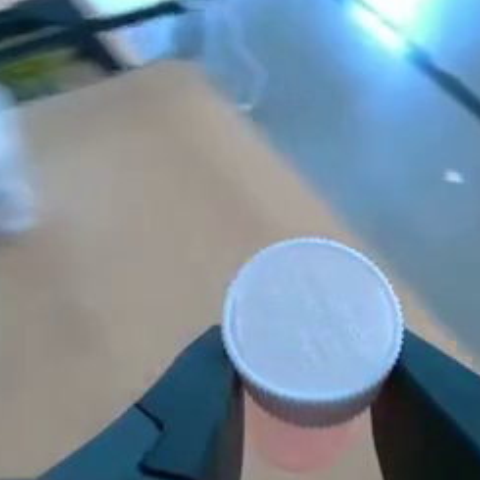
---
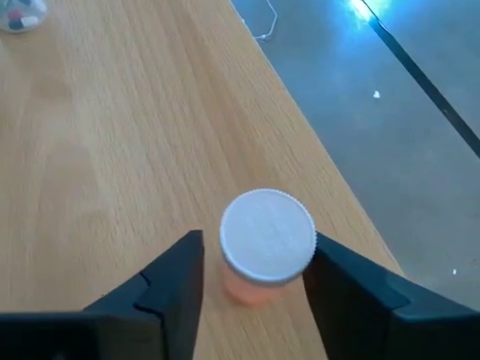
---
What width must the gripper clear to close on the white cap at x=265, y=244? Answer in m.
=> 0.026 m, roughly.
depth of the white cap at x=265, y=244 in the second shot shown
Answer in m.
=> Estimated at 0.089 m.
